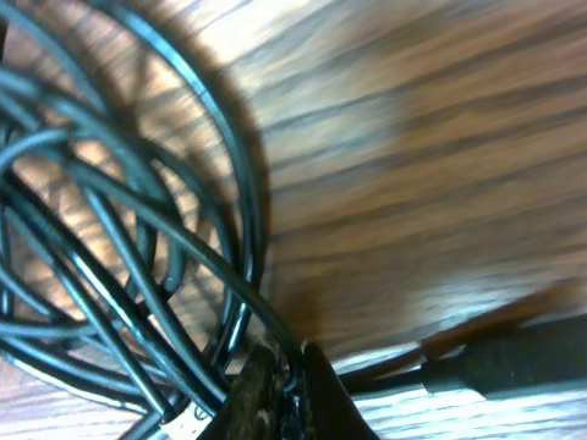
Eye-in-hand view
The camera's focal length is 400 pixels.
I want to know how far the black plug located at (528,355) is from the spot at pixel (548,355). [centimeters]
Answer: 0.3 centimeters
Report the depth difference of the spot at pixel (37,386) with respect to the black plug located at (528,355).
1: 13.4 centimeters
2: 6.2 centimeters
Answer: 2
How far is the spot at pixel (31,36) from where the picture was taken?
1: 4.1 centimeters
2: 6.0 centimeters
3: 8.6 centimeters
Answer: 3
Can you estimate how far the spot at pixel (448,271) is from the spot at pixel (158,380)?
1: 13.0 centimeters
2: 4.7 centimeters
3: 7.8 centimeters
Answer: 3
